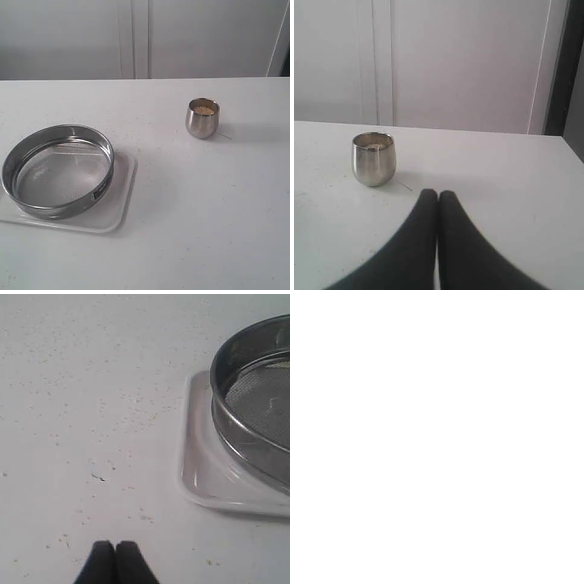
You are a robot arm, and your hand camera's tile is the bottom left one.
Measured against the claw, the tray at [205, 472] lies right.
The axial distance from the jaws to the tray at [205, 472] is 20.0 cm.
